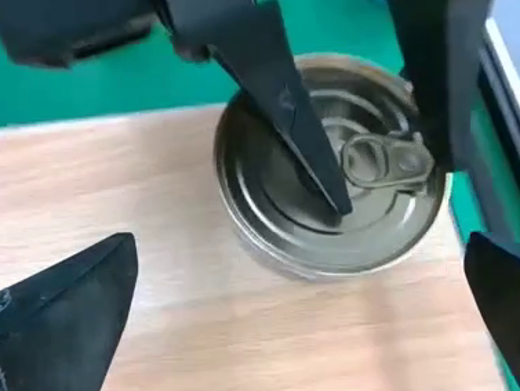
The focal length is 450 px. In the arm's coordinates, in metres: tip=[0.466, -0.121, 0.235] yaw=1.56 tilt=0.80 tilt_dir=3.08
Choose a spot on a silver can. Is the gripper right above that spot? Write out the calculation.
Silver can: pixel (319, 245)
Going straight down, the gripper lands at: (283, 316)
Error right in the picture ≈ 0.010 m
Error up in the picture ≈ 0.018 m
Picture right, in the arm's axes = (cos(yaw), sin(yaw)) = (cos(1.56), sin(1.56)) = (0.011, 1.000)
Picture up, in the arm's axes = (-sin(yaw), cos(yaw)) = (-1.000, 0.011)
Move = error right × picture right + error up × picture up = 0.010 × (0.011, 1.000) + 0.018 × (-1.000, 0.011) = (-0.018, 0.010) m
Target = tip + move = (0.466, -0.121) + (-0.018, 0.010) = (0.448, -0.111) m
Length of the move = √((-0.018)² + 0.010²) = 0.021 m
Lined up (within 0.02 m)? 0.021 ≥ 0.02, so no
